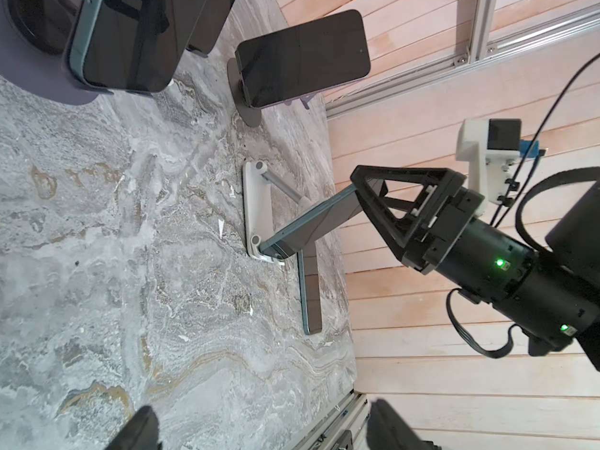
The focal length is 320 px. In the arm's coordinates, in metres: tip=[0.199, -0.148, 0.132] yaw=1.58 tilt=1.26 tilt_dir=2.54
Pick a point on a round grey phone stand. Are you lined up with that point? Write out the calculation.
Round grey phone stand: pixel (12, 3)
Where the gripper would land if lowered vertically: (20, 415)
Offset right in the image: about -0.061 m
Offset up in the image: about 0.184 m
Image right, in the arm's axes = (cos(yaw), sin(yaw)) = (cos(1.58), sin(1.58)) = (-0.009, 1.000)
Image up, in the arm's axes = (-sin(yaw), cos(yaw)) = (-1.000, -0.009)
Move = offset right * image right + offset up * image up = -0.061 * (-0.009, 1.000) + 0.184 * (-1.000, -0.009) = (-0.183, -0.063) m
New position = tip + move = (0.199, -0.148) + (-0.183, -0.063) = (0.016, -0.211) m
Distance to move = sqrt((-0.183)^2 + (-0.063)^2) = 0.194 m
Lined up (within 0.02 m)? 0.194 >= 0.02, so no
